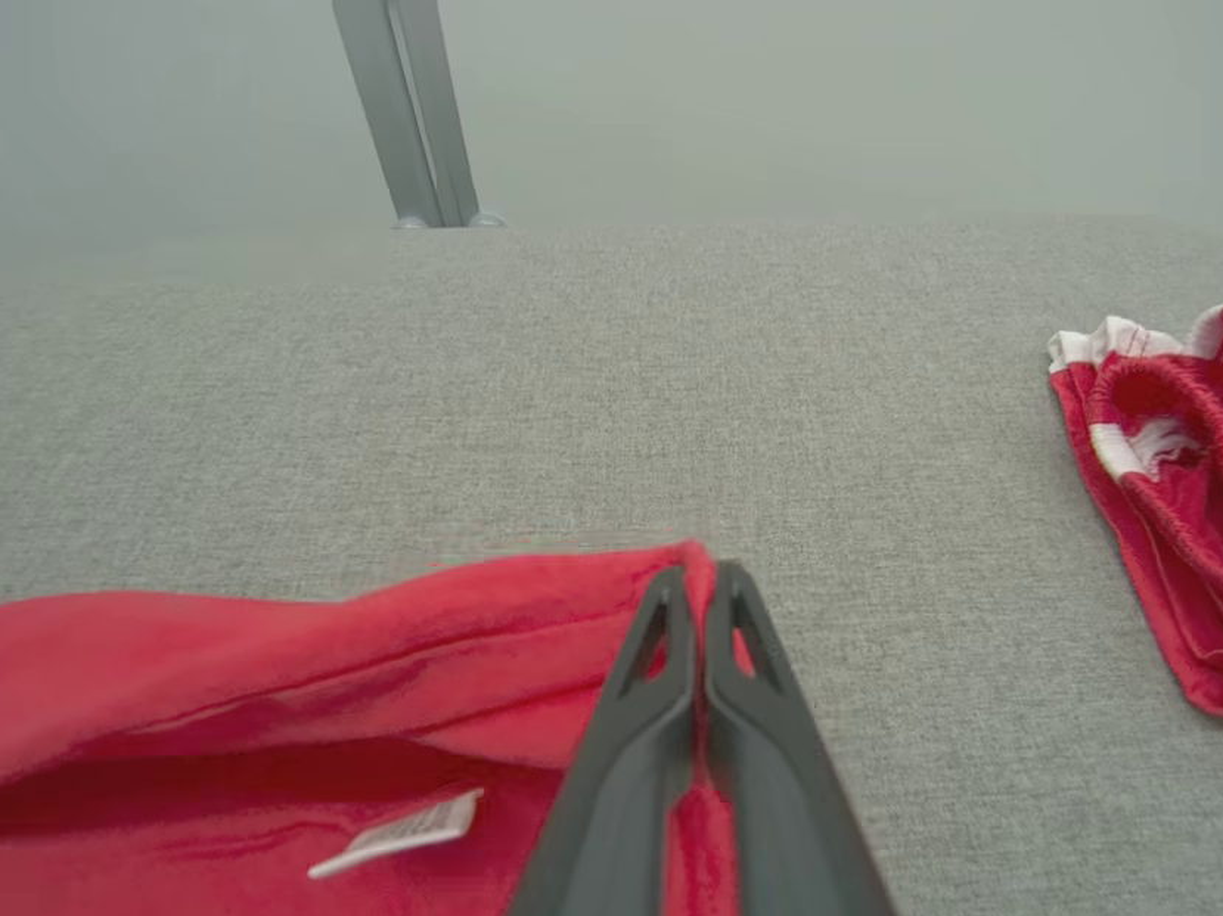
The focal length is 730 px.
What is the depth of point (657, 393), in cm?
26.1
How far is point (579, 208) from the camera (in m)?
0.645
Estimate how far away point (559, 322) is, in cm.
29.4
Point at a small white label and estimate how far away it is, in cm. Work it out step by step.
Location: (402, 832)
Endpoints: (308, 872), (476, 810)
Apparent size = sqrt((476 - 308)^2 + (872 - 810)^2) = 179 px
Physical size ≈ 3.8 cm
Distance from the camera = focal length * physical size / apparent size = 730 * 3.8 / 179 = 15.5 cm
